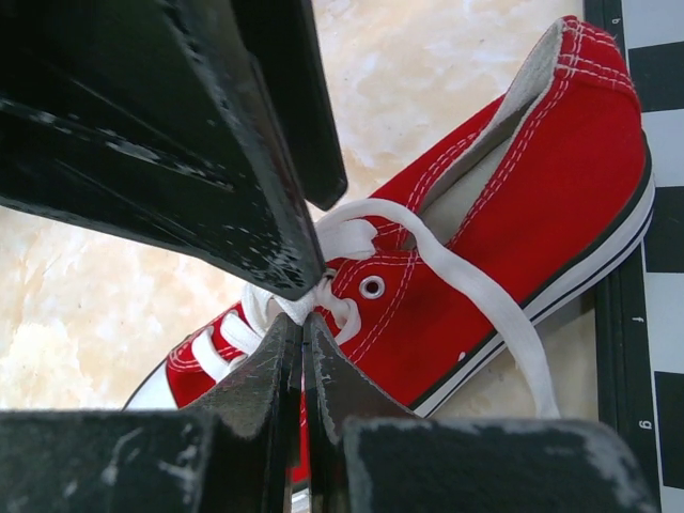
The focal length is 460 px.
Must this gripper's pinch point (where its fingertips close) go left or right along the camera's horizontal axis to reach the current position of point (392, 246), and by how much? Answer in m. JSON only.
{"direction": "right", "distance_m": 0.030}

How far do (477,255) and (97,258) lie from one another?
0.819 feet

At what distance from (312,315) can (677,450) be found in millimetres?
123

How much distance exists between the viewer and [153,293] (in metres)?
0.27

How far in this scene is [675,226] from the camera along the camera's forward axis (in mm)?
176

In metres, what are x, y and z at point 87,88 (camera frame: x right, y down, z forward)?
(-0.047, -0.031, 0.081)

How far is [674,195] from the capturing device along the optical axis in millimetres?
181

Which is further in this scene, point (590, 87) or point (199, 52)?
point (590, 87)

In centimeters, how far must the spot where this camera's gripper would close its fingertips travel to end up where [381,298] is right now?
3.0

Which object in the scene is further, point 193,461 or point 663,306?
point 663,306

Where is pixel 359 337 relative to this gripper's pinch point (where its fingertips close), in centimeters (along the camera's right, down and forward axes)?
(1.9, 0.7, 1.4)

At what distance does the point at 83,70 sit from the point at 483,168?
0.407ft

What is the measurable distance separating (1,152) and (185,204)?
36 mm

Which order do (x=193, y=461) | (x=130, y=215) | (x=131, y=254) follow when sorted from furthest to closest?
1. (x=131, y=254)
2. (x=130, y=215)
3. (x=193, y=461)

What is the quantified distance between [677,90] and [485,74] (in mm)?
89

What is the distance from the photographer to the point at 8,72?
0.07 m

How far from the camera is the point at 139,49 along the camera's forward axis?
75mm

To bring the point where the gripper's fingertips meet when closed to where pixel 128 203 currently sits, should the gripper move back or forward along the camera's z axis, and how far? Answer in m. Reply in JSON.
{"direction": "back", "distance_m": 0.050}

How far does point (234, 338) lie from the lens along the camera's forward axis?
7.07 inches

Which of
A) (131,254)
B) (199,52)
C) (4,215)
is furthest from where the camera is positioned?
(4,215)

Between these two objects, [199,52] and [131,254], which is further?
[131,254]

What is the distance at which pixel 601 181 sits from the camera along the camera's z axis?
0.497ft

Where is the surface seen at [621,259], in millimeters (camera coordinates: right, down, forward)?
(100, 1, 170)

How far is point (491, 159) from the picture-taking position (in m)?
0.16

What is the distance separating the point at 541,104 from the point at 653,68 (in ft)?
0.32

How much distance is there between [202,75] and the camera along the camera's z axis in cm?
7.4

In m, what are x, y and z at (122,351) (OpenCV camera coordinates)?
(-0.128, 0.055, 0.260)
